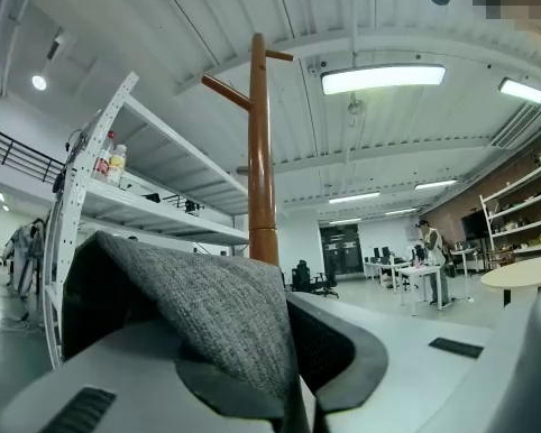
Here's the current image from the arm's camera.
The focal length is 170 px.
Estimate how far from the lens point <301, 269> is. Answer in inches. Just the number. 189.0
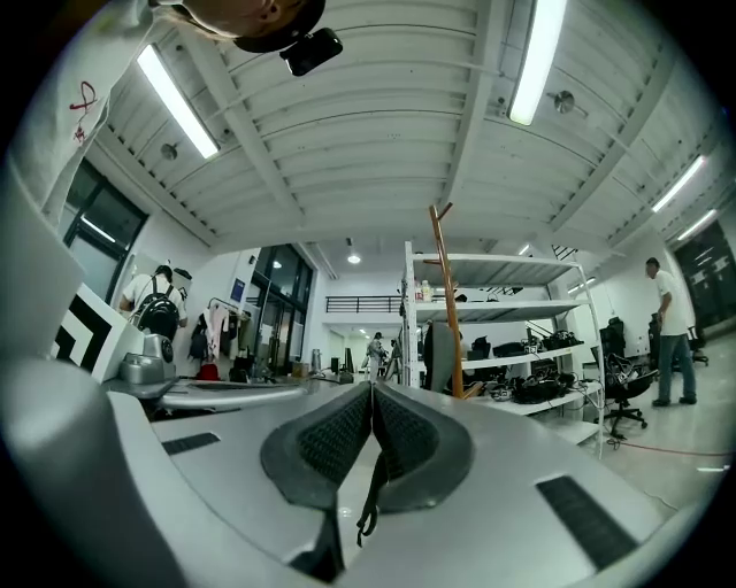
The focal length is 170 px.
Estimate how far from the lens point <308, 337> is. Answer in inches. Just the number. 214.0
